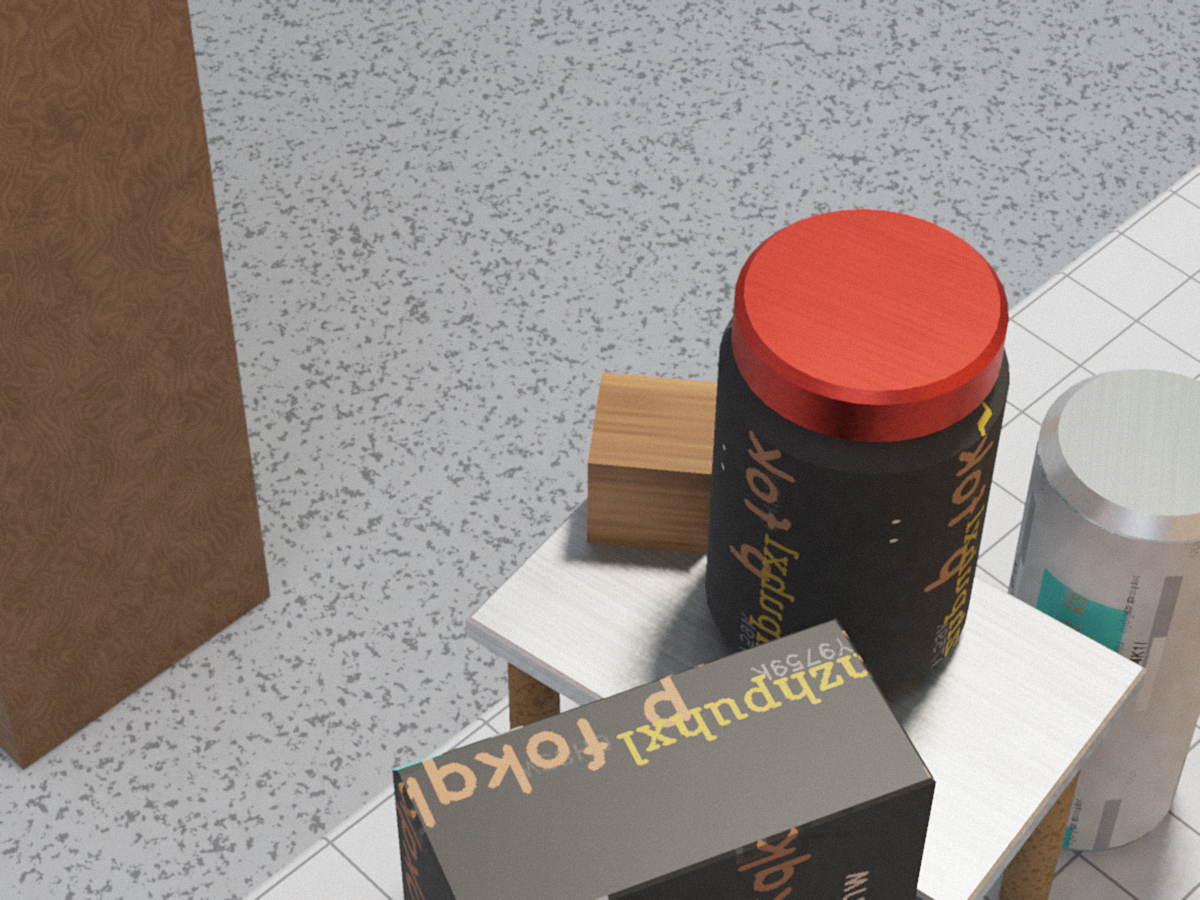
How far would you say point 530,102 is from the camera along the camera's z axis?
6.664 feet

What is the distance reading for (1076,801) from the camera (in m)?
0.664

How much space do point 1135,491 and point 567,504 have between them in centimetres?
117.9

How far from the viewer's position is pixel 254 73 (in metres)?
2.052

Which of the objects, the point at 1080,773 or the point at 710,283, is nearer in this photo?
the point at 1080,773

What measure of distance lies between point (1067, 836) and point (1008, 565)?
3.88 inches

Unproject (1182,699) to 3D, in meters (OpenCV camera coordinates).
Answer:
(0.141, 0.061, 0.638)

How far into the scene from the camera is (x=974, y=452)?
53.8 centimetres

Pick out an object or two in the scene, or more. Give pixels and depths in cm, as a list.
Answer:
- jar (856, 437): 52.5 cm
- cube (651, 463): 60.0 cm

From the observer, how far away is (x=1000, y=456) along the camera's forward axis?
2.546ft

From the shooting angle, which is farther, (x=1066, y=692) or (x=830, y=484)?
(x=1066, y=692)

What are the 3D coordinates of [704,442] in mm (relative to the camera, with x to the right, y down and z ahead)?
(24, -2, 604)

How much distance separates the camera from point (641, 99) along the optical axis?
6.675ft

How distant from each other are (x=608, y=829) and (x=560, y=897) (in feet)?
0.054

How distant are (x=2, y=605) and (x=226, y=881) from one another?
214mm

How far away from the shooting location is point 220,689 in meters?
1.657

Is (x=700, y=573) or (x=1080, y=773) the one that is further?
(x=1080, y=773)

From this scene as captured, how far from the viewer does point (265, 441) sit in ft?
5.893
